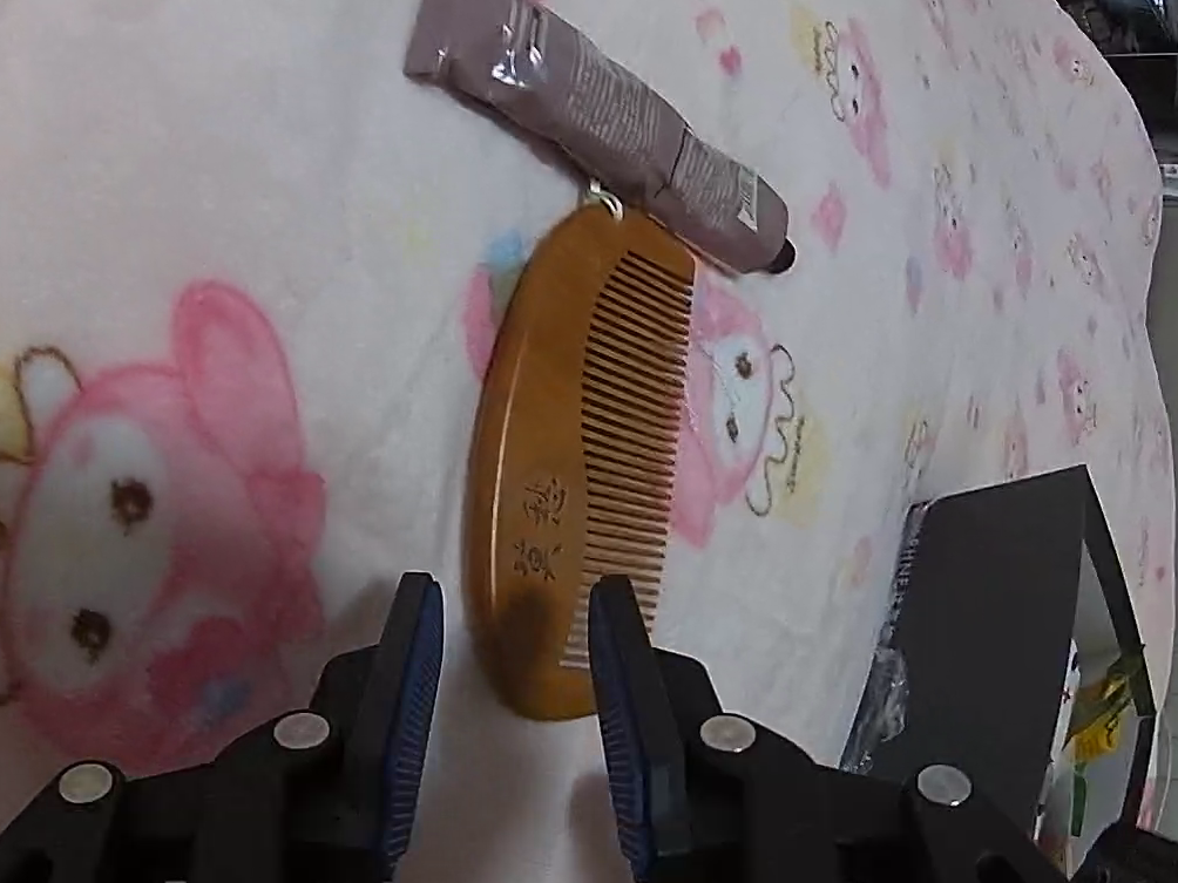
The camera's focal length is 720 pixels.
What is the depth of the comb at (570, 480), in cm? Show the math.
True size ≈ 10.8 cm
Opposite edges: (543, 719), (602, 204)
Size in pixels = √((602 − 543)² + (719 − 204)²) = 518 px
Distance = focal length × true size ÷ size in pixels = 720 × 10.8 ÷ 518 = 15.0 cm
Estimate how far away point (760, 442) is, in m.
0.193
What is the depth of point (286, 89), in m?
0.111
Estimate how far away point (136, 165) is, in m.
0.094
